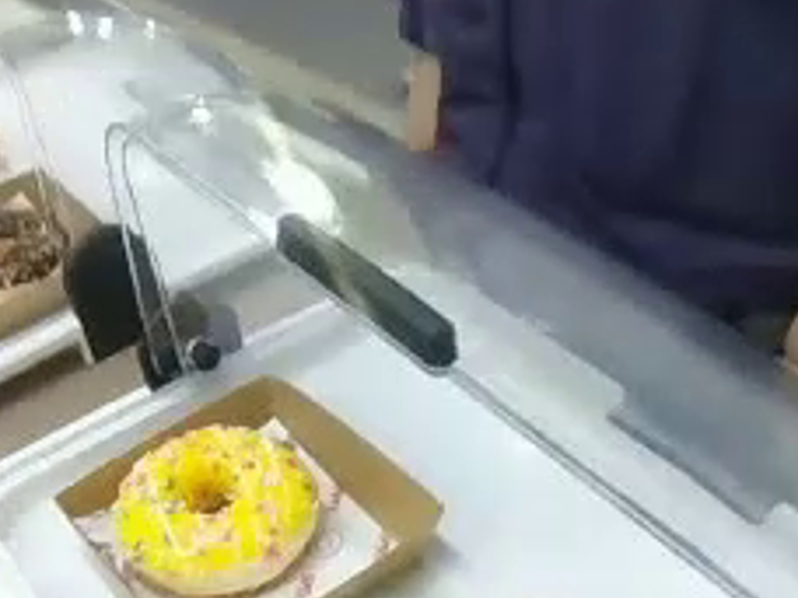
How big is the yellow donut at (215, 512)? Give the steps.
Real span ≈ 9.4 cm
Edge pixels: (113, 512), (316, 512)
Span in pixels = 316 − 113 = 203 px
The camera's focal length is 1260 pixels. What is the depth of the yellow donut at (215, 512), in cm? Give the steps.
Distance from the camera = focal length × real span ÷ span in pixels = 1260 × 9.4 ÷ 203 = 58.3 cm
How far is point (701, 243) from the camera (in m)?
0.68
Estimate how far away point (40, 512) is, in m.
0.62
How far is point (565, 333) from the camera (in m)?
0.38
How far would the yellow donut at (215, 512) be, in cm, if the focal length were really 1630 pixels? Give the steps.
Distance from the camera = focal length × real span ÷ span in pixels = 1630 × 9.4 ÷ 203 = 75.5 cm
